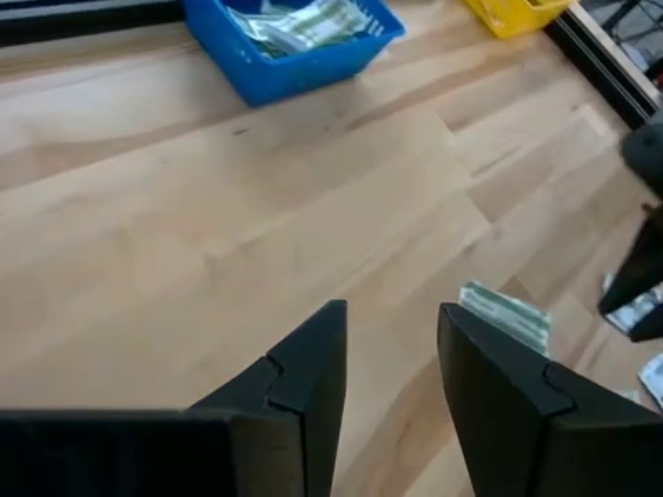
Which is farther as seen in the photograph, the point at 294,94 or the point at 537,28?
the point at 537,28

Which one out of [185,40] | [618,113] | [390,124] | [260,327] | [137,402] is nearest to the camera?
[137,402]

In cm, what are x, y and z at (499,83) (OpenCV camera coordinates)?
(19.8, -19.4, 51.6)

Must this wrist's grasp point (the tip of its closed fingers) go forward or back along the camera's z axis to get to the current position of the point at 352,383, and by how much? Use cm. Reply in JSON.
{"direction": "forward", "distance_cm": 16.7}

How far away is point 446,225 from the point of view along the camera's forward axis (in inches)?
14.64

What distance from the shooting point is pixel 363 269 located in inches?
12.53

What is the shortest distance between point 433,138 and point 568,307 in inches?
7.72

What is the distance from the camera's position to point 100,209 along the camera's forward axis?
0.27m

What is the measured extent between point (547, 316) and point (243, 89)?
1.005ft

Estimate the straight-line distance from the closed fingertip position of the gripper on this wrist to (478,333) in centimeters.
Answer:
2.7

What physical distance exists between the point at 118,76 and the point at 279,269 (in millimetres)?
173

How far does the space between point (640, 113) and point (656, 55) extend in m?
2.34

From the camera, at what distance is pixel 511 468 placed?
0.223ft

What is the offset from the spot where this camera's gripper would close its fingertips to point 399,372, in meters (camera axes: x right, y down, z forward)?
(0.029, 0.061, 0.183)

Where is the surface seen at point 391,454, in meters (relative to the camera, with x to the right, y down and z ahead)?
(0.036, 0.123, 0.264)

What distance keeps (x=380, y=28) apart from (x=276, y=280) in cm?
24.2

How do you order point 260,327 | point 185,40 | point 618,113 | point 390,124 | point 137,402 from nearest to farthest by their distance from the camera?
point 137,402
point 260,327
point 185,40
point 390,124
point 618,113

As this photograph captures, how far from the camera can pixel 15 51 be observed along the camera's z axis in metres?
0.29

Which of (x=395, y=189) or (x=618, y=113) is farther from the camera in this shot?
(x=618, y=113)

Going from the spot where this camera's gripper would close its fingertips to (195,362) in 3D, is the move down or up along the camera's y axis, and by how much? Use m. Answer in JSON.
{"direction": "down", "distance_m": 0.042}

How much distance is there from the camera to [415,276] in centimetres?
33.3

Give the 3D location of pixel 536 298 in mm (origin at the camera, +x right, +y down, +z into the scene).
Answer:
(176, 43, 374)

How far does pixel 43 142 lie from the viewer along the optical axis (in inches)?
10.64

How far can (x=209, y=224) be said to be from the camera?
0.944 ft

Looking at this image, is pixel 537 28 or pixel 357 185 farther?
pixel 537 28

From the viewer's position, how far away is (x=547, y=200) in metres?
0.45

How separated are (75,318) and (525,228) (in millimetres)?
365
